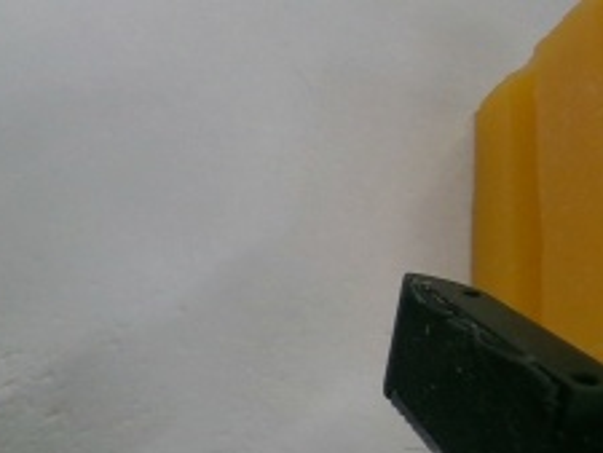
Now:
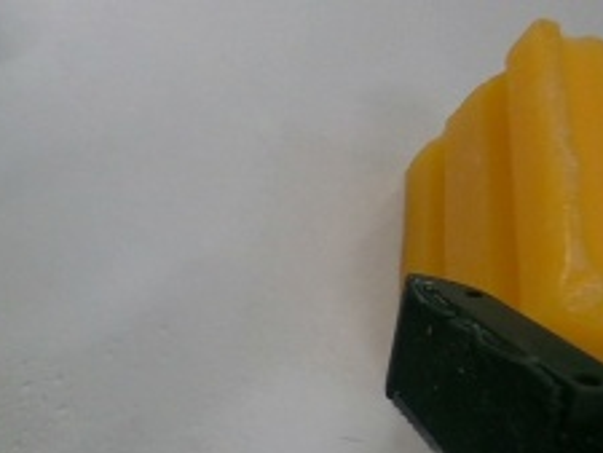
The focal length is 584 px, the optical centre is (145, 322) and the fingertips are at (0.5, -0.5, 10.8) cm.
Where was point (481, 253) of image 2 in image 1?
[602, 211]
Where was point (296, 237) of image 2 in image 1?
[343, 195]
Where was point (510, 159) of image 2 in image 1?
out of view
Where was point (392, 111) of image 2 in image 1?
[457, 39]
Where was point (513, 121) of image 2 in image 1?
out of view
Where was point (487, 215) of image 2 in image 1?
out of view
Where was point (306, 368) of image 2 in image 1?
[360, 359]
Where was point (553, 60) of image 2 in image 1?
out of view
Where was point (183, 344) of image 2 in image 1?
[208, 332]
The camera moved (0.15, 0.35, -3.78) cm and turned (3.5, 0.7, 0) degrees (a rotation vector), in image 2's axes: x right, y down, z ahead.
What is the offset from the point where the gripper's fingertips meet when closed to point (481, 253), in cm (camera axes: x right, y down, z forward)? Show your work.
In image 1: (602, 211)
Lens distortion: small
Without the rotation = (602, 211) rotated by (-3.5, -0.7, 0) degrees = (586, 248)
Shift in x = 586 - 481 = 105 px
Pixels from centre = 586 - 145 = 441 px
Depth = (focal length × move right - pixels from centre × move ahead) / shift = (584 × 0.15 - 441 × (-3.78)) / 105 = (87.6 - (-1666.98)) / 105 = 1754.58 / 105 = 16.7 cm
Right of the camera = (x - centre x) × depth / focal length = (481 - 145) × 16.7 / 584 = 9.6 cm
Down from the camera = (y - centre y) × depth / focal length = (253 - 322) × 16.7 / 584 = -2.0 cm
Offset = (right, down, depth) - fingertips = (9.6, -2.0, 16.7) - (0.5, -0.5, 10.8) = (9.1, -1.5, 5.9) cm
Between the fingers? no
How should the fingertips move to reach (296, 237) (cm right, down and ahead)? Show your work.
In image 1: (343, 195)
Lens distortion: small
Without the rotation = (343, 195) rotated by (-3.5, -0.7, 0) degrees = (333, 232)
Shift in x = 333 - 296 = 37 px
Pixels from centre = 333 - 145 = 188 px
Depth = (focal length × move right - pixels from centre × move ahead) / shift = (584 × 0.15 - 188 × (-3.78)) / 37 = (87.6 - (-710.64)) / 37 = 798.24 / 37 = 21.6 cm
Right of the camera = (x - centre x) × depth / focal length = (296 - 145) × 21.6 / 584 = 5.6 cm
Down from the camera = (y - centre y) × depth / focal length = (237 - 322) × 21.6 / 584 = -3.1 cm
Offset = (right, down, depth) - fingertips = (5.6, -3.1, 21.6) - (0.5, -0.5, 10.8) = (5.1, -2.6, 10.8) cm
Between the fingers? no
